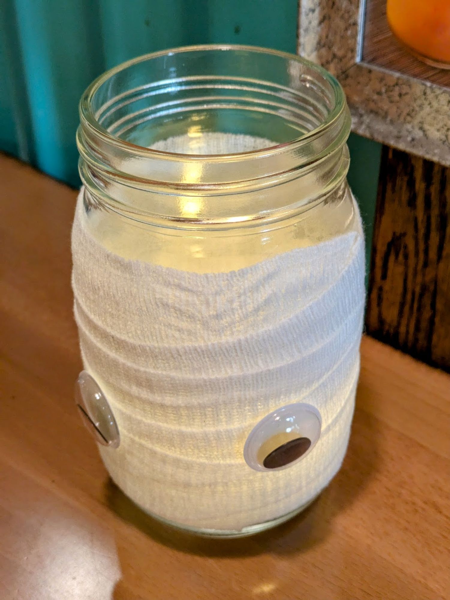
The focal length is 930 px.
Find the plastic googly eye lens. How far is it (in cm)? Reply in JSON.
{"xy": [96, 411], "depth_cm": 27.8}
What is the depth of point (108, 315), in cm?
25.9
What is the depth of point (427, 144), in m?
0.31
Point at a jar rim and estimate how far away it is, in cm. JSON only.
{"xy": [221, 157], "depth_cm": 23.9}
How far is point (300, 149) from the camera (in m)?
0.25
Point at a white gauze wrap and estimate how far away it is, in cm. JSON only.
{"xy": [221, 370], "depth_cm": 25.1}
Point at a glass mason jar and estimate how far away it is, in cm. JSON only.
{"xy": [219, 283], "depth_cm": 24.3}
